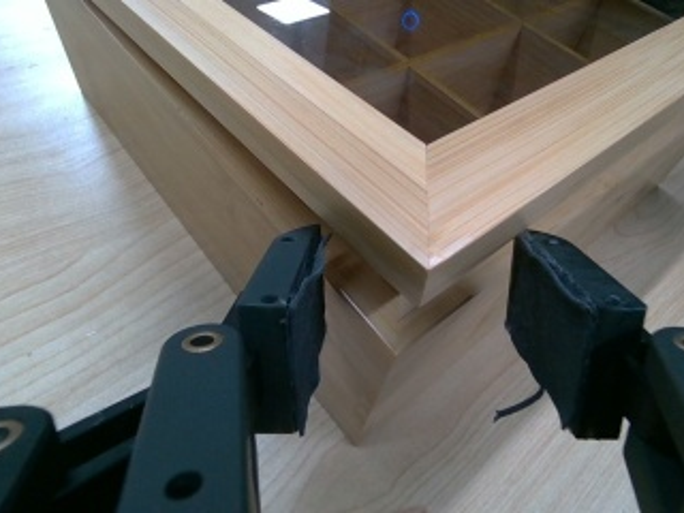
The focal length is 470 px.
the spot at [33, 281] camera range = 0.184 m
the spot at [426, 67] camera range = 0.170 m
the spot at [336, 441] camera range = 0.158 m
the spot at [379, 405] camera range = 0.120 m
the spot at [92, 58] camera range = 0.204 m
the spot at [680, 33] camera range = 0.156 m
